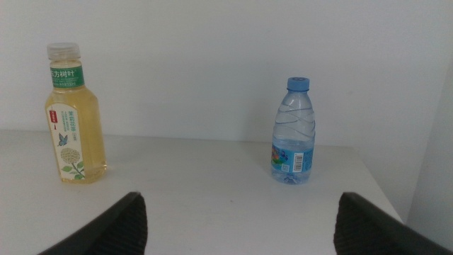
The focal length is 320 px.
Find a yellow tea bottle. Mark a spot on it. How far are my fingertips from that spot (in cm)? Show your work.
Where the fingertips would meet: at (244, 212), depth ≈ 11.9 cm
Yellow tea bottle: at (73, 117), depth ≈ 44.6 cm
Forward = object depth - fingertip depth = 44.6 - 11.9 = 32.7 cm
Right of the fingertips ≈ -21.9 cm
Down from the fingertips ≈ -4.5 cm
Total distance = √(forward² + right² + down²) = √(32.7² + (-21.9)² + (-4.5)²) = 39.6 cm
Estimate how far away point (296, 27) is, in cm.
57.3
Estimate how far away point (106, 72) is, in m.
0.639
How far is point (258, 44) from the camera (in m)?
0.590
